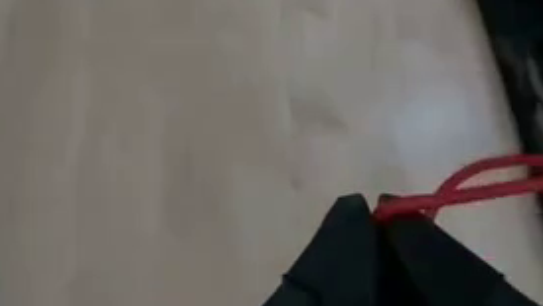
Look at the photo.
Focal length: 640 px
If I'm looking through this camera, how far away is the surface at (x=389, y=20)?
about 19.9 inches
The surface at (x=366, y=192) is how far from the camera?
about 16.3 inches
Which is the more faraway one, the surface at (x=295, y=91) or the surface at (x=91, y=228)?
the surface at (x=295, y=91)
So how far away from us is the surface at (x=137, y=62) in this picture?
about 15.0 inches
In three-dimensional space, how far apart are the surface at (x=332, y=10) and the surface at (x=137, y=62)?
about 6.6 inches
Distance of the surface at (x=332, y=10) from the lens?
about 18.9 inches
